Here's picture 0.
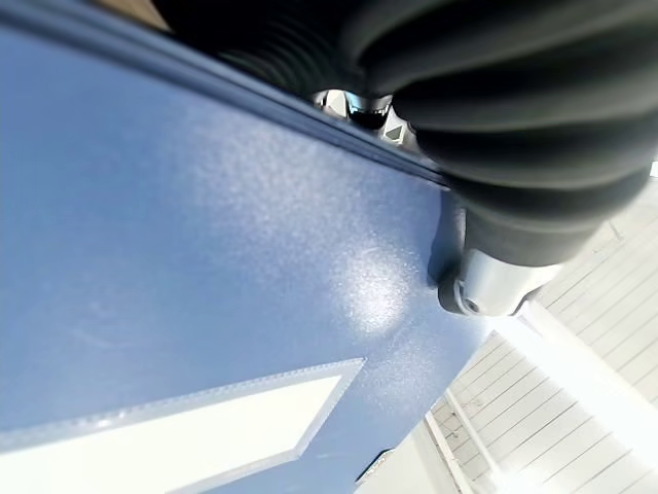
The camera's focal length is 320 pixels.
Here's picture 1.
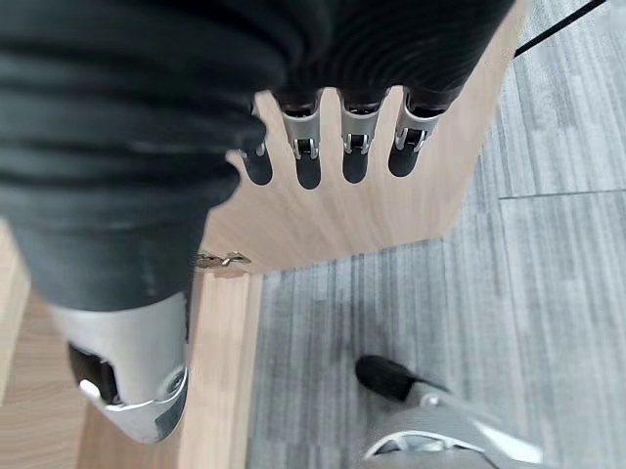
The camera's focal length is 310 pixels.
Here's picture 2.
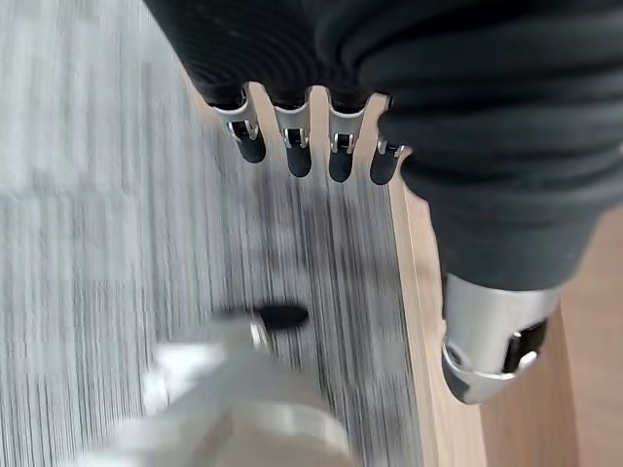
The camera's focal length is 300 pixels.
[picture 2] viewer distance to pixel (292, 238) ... 25 inches.
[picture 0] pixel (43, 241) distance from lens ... 2 inches.
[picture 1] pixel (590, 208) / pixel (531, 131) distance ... 8 inches.
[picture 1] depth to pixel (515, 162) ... 26 inches.
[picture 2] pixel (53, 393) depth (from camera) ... 21 inches.
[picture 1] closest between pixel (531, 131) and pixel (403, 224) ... Pixel (403, 224).
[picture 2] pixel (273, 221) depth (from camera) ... 25 inches.
